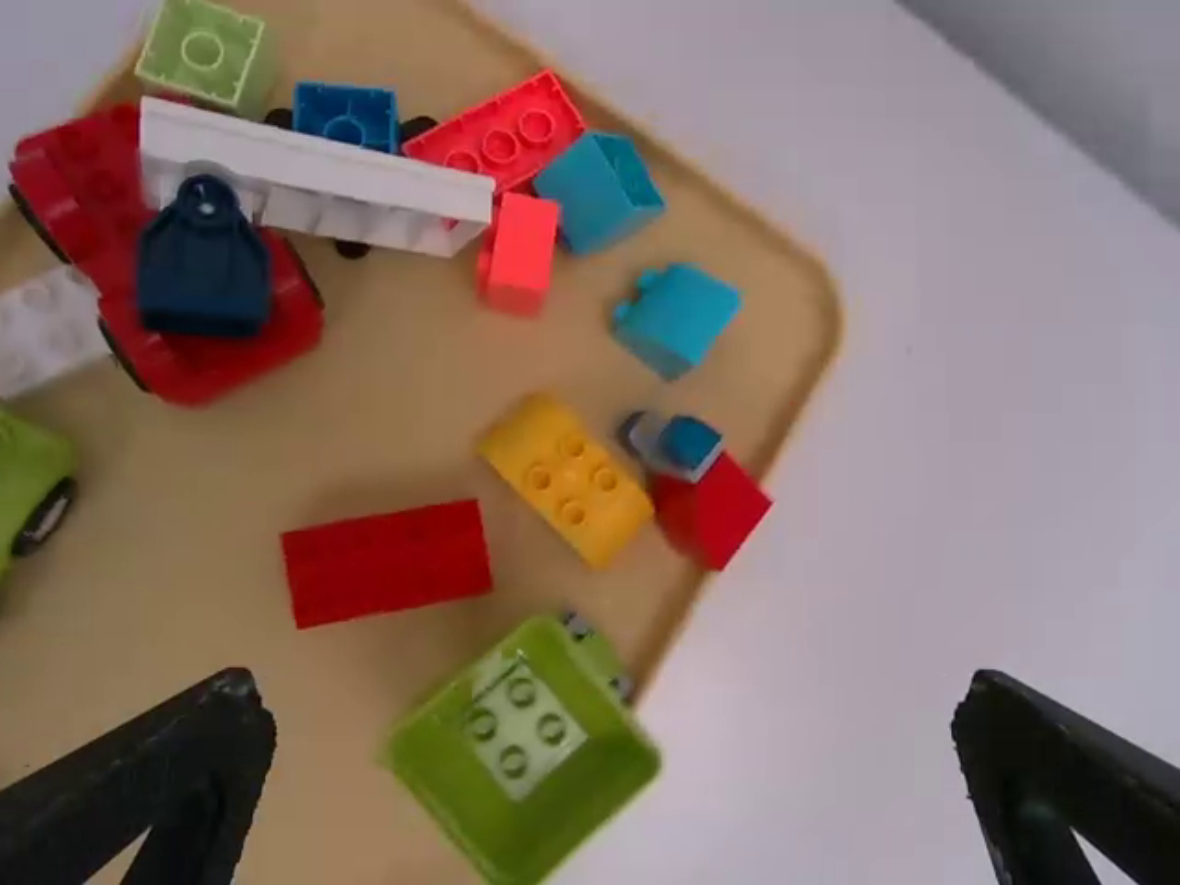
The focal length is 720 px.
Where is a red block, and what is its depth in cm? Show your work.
Position in the image: (399, 561)
Edge pixels: (287, 581), (483, 544)
Span in pixels = √((483 - 287)² + (581 - 544)²) = 199 px
Physical span ≈ 6.3 cm
Distance = focal length · physical span / span in pixels = 720 · 6.3 / 199 = 22.8 cm
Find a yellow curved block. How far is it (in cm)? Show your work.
Position in the image: (539, 447)
Edge pixels: (509, 416), (631, 538)
Span in pixels = √((631 - 509)² + (538 - 416)²) = 173 px
Physical span ≈ 6.0 cm
Distance = focal length · physical span / span in pixels = 720 · 6.0 / 173 = 25.0 cm
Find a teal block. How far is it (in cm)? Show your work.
Position in the image: (603, 188)
Edge pixels: (571, 145), (624, 236)
Span in pixels = √((624 - 571)² + (236 - 145)²) = 105 px
Physical span ≈ 3.6 cm
Distance = focal length · physical span / span in pixels = 720 · 3.6 / 105 = 24.7 cm
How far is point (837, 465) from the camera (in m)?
0.297
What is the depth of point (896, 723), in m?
0.296
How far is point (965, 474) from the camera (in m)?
0.310
